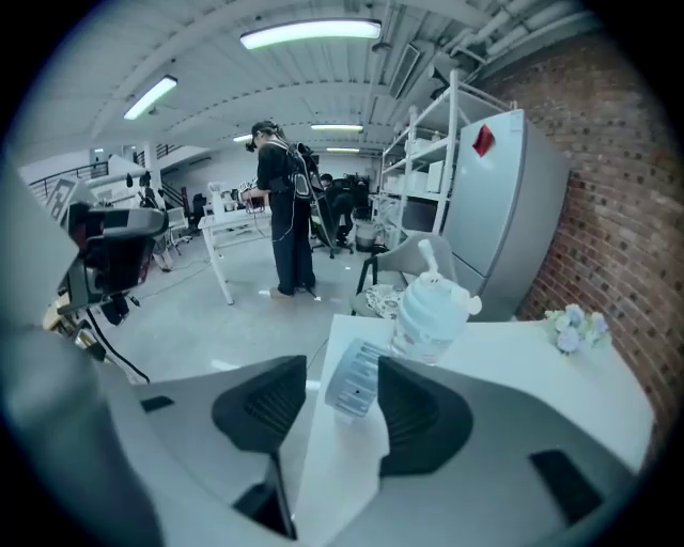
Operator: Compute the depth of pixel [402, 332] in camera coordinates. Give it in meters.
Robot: 0.21 metres
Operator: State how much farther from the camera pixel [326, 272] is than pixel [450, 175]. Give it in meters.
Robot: 1.12 metres
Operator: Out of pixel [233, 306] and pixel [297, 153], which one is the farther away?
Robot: pixel [233, 306]
